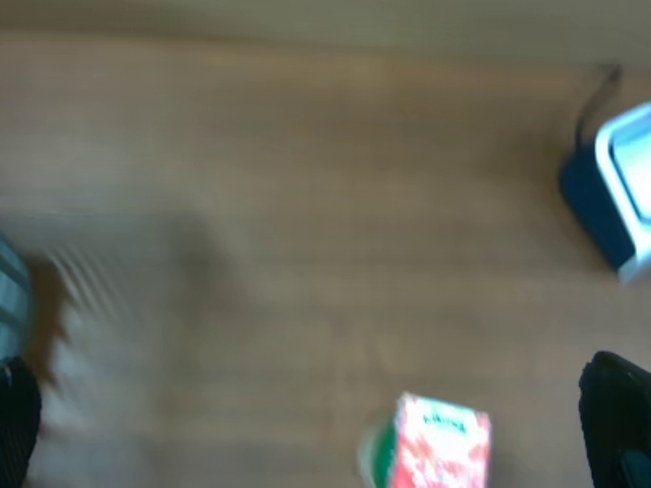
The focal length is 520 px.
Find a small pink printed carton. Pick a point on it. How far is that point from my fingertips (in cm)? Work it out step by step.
Where the fingertips would meet: pixel (305, 384), depth ~ 9.5 cm
Small pink printed carton: pixel (443, 445), depth ~ 30.6 cm
Ahead = object depth - fingertip depth = 30.6 - 9.5 = 21.1 cm
Right of the fingertips ~ 7.9 cm
Down from the fingertips ~ 11.1 cm
Distance = sqrt(ahead**2 + right**2 + down**2) = sqrt(21.1**2 + 7.9**2 + 11.1**2) = 25.1 cm
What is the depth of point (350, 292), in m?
0.46
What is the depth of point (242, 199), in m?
0.49
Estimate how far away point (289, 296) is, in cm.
45.2
